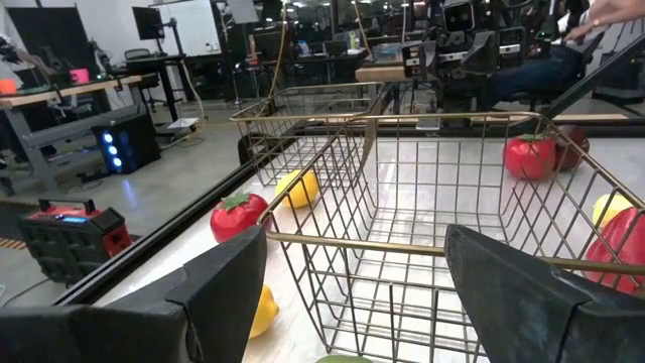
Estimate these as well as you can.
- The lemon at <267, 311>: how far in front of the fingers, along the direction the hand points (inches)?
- 4.4 in
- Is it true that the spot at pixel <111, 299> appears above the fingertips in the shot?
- No
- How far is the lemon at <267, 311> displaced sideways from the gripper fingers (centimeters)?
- Left: 5.7 cm
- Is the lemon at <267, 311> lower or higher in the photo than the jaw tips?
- Lower
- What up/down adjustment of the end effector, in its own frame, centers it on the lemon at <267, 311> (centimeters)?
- Down: 12.8 cm
